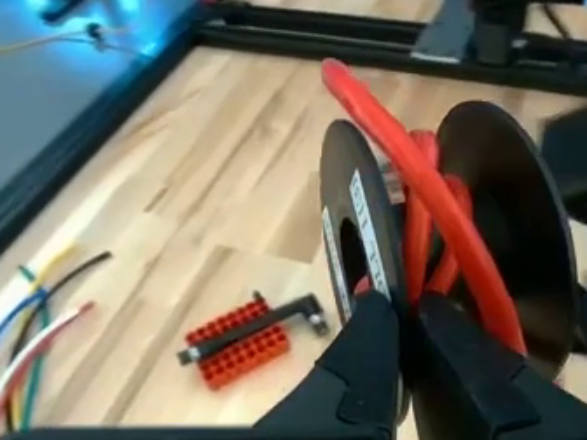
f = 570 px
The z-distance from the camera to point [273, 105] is 621 millimetres.
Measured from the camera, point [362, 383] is 68 millimetres away.
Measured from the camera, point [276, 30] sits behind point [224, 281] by 237 millimetres.
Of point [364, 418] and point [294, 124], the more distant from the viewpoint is point [294, 124].
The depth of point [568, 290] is 122 millimetres.
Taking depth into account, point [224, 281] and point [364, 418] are 413 millimetres apart.
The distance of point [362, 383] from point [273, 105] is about 573 millimetres.
